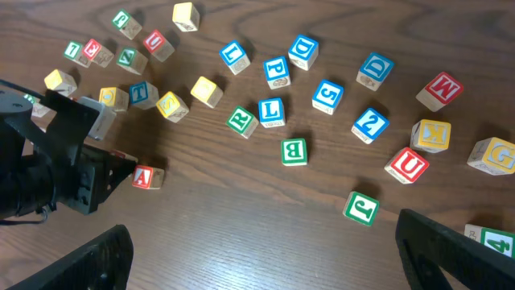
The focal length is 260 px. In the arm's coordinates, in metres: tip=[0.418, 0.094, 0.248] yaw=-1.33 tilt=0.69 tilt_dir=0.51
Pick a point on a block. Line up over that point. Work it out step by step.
Block: at (492, 155)
Where the gripper would land: (299, 215)
Error right in the image ≈ 0.207 m
Error up in the image ≈ 0.064 m
Image right, in the arm's axes = (cos(yaw), sin(yaw)) = (cos(-1.33), sin(-1.33)) = (0.238, -0.971)
Image up, in the arm's axes = (-sin(yaw), cos(yaw)) = (0.971, 0.238)
Move = error right × image right + error up × image up = 0.207 × (0.238, -0.971) + 0.064 × (0.971, 0.238) = (0.111, -0.186) m
Target = tip + move = (0.418, 0.094) + (0.111, -0.186) = (0.529, -0.092) m
Length of the move = √(0.111² + (-0.186)²) = 0.217 m
Lined up to begin with (within 0.02 m)? 0.217 ≥ 0.02, so no
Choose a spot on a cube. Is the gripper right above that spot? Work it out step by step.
Cube: at (371, 124)
Where the gripper would land: (299, 215)
Error right in the image ≈ 0.090 m
Error up in the image ≈ 0.107 m
Image right, in the arm's axes = (cos(yaw), sin(yaw)) = (cos(-1.33), sin(-1.33)) = (0.238, -0.971)
Image up, in the arm's axes = (-sin(yaw), cos(yaw)) = (0.971, 0.238)
Move = error right × image right + error up × image up = 0.090 × (0.238, -0.971) + 0.107 × (0.971, 0.238) = (0.125, -0.062) m
Target = tip + move = (0.418, 0.094) + (0.125, -0.062) = (0.543, 0.032) m
Length of the move = √(0.125² + (-0.062)²) = 0.140 m
Lined up (within 0.02 m)? 0.140 ≥ 0.02, so no
